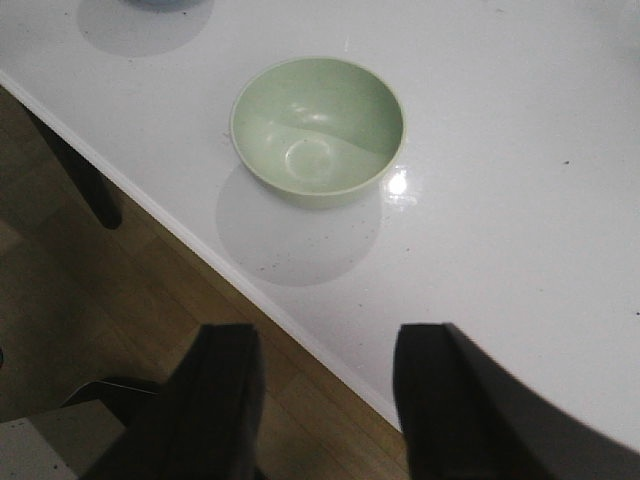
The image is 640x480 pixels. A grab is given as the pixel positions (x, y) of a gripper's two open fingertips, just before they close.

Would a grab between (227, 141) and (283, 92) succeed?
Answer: No

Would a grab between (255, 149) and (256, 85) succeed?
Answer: No

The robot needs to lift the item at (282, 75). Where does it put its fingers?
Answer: [[321, 181], [338, 238]]

